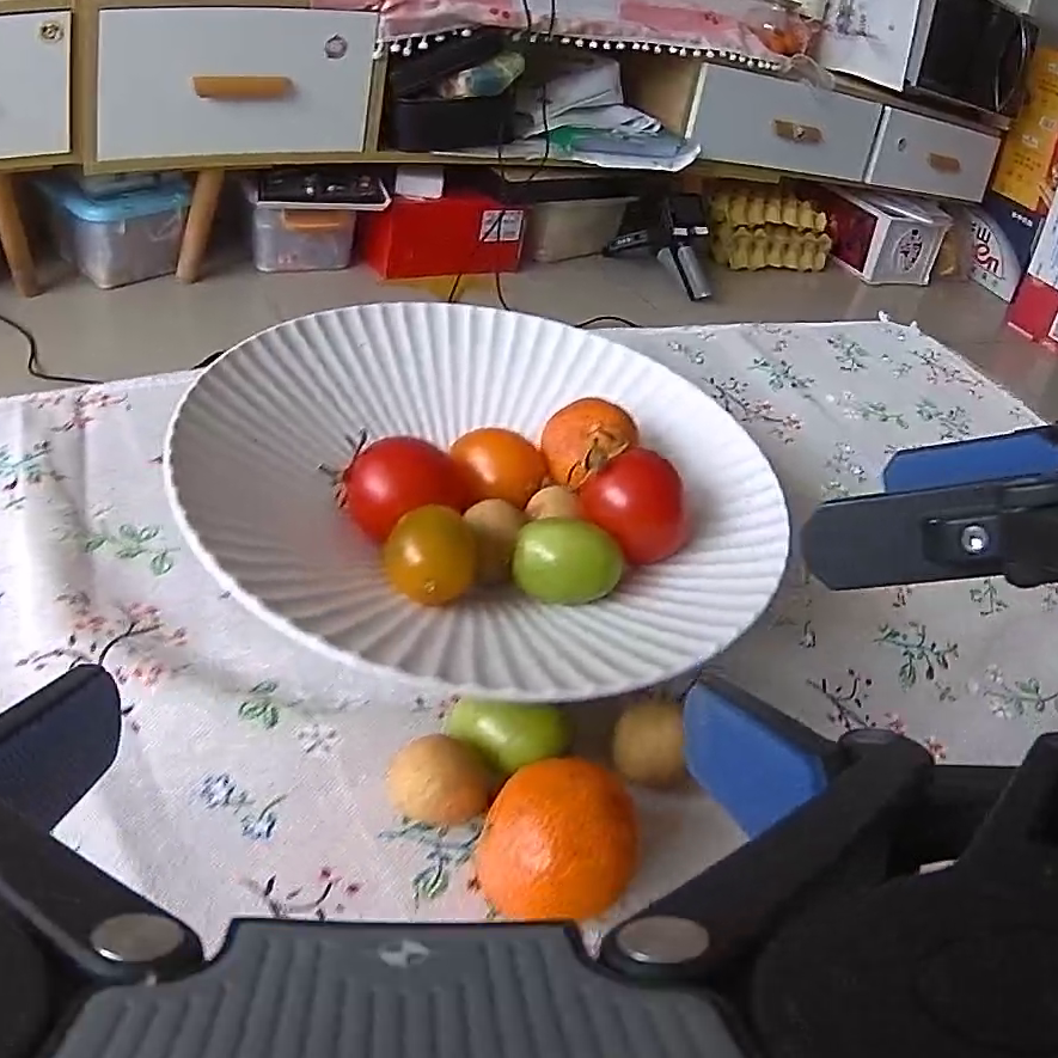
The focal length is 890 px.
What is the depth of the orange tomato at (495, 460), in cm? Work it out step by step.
Real size ≈ 3.1 cm
Endpoints: (465, 434), (533, 494)
Size in pixels = √((533 − 465)² + (494 − 434)²) = 91 px
Depth = focal length × real size / size in pixels = 890 × 3.1 / 91 = 30.3 cm
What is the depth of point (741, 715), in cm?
11.9
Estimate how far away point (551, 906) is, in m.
0.180
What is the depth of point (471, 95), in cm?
109.0
